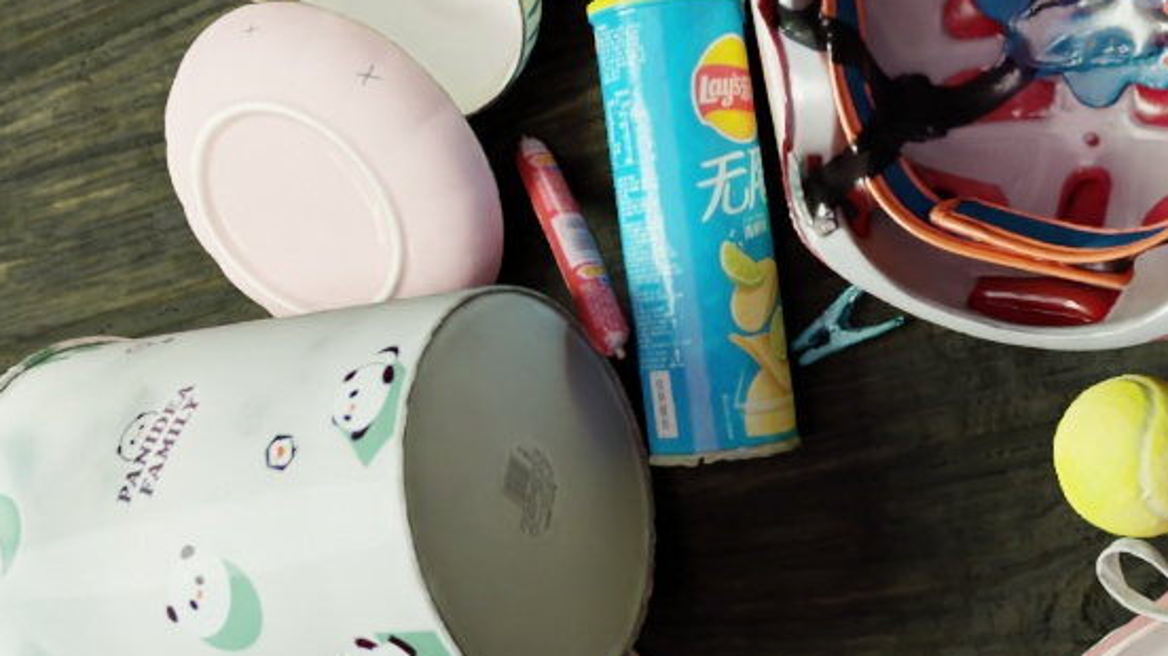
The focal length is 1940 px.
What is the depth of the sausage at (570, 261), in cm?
90.4
